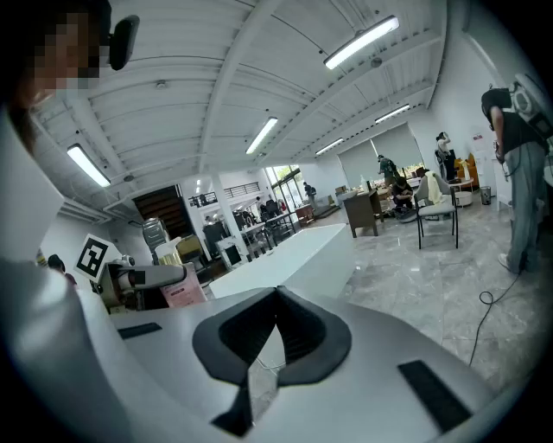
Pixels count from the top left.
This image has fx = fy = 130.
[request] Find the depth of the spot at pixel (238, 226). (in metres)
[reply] 3.686 m
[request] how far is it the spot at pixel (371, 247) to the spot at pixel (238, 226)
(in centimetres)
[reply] 322.9 cm
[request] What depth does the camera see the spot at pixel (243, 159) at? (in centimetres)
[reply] 377.9 cm
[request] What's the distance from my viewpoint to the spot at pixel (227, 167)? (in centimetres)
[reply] 354.4 cm
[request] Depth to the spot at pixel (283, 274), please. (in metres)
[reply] 1.477 m
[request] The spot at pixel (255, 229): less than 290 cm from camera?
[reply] No
